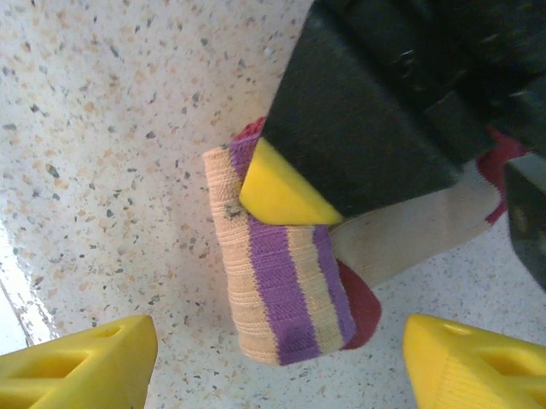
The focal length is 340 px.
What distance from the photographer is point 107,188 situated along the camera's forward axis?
0.131 m

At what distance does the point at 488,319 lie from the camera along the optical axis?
23.3 cm

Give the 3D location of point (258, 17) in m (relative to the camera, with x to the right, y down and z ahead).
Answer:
(-0.007, -0.084, 0.147)

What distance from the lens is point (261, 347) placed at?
0.399ft

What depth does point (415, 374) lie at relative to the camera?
0.087 meters

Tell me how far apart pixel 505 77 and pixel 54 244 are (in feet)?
0.492

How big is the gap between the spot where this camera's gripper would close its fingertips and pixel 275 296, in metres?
0.027

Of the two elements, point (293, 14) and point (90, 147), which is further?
point (293, 14)

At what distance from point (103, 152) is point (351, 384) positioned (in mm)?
177

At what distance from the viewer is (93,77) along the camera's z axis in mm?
125

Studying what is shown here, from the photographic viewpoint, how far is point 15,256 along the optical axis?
0.122 metres

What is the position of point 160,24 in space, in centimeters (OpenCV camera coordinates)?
(-4.5, -7.3, 13.2)

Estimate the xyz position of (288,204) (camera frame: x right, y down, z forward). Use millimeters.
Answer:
(5, -1, 107)

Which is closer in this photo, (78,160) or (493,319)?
(78,160)

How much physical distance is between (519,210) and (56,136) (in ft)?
0.575

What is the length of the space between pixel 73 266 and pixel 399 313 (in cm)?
17.4

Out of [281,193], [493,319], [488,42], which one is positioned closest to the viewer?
[488,42]

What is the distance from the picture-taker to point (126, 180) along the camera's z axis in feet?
0.439

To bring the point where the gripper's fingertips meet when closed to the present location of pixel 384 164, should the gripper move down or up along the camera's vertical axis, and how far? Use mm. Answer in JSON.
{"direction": "up", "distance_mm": 46}

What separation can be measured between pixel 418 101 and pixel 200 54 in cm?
9.3

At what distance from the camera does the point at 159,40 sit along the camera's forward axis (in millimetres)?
133

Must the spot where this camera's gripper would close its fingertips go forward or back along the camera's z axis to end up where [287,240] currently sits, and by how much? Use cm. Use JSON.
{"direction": "forward", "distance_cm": 2.6}

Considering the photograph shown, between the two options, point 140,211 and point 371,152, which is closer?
point 371,152

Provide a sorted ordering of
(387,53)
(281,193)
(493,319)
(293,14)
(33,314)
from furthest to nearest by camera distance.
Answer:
(493,319) → (293,14) → (33,314) → (281,193) → (387,53)

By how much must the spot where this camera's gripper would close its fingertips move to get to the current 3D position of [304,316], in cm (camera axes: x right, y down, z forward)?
(0.9, 0.4, 2.6)

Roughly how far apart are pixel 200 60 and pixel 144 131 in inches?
1.50

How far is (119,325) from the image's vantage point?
0.270 ft
